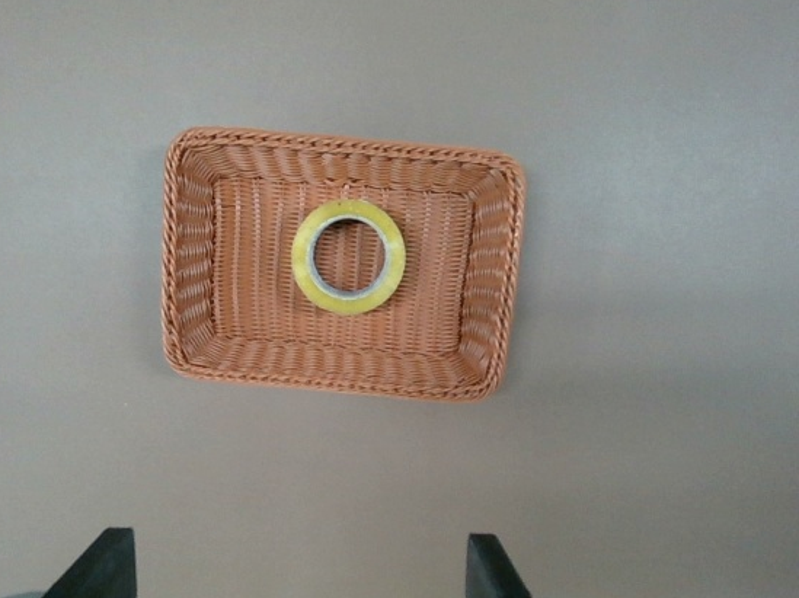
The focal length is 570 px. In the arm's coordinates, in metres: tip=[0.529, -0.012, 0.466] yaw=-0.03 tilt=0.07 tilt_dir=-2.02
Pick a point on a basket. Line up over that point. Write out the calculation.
Basket: at (342, 381)
Where the gripper would land: (341, 343)
Offset right in the image ≈ 0.003 m
Offset up in the image ≈ -0.032 m
Image right, in the arm's axes = (cos(yaw), sin(yaw)) = (cos(-0.03), sin(-0.03)) = (1.000, -0.030)
Image up, in the arm's axes = (-sin(yaw), cos(yaw)) = (0.030, 1.000)
Move = offset right × image right + offset up × image up = 0.003 × (1.000, -0.030) + (-0.032) × (0.030, 1.000) = (0.002, -0.032) m
New position = tip + move = (0.529, -0.012) + (0.002, -0.032) = (0.531, -0.044) m
Length of the move = √(0.002² + (-0.032)²) = 0.032 m
Lined up already (within 0.02 m)? 0.032 ≥ 0.02, so no
